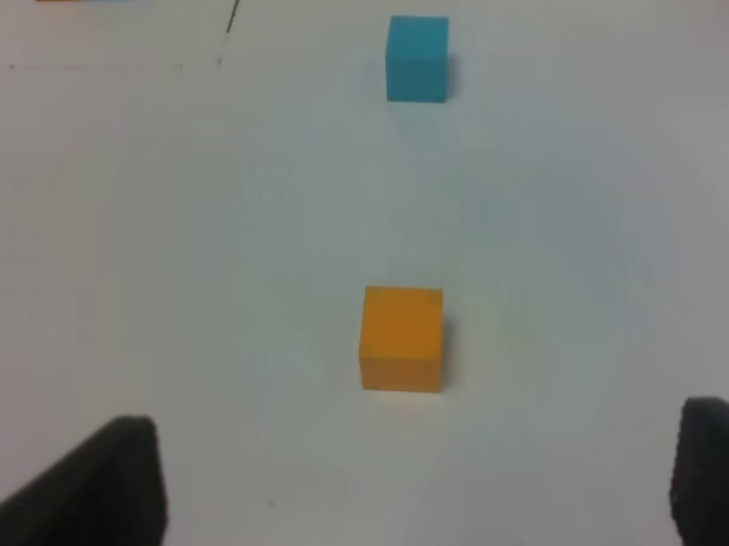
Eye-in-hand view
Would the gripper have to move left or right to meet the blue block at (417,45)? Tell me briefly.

To line up with the blue block at (417,45), the gripper must shift right.

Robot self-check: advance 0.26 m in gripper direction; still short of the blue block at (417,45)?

Yes.

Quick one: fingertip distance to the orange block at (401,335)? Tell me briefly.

From the fingertips, the distance to the orange block at (401,335) comes to 237 mm.

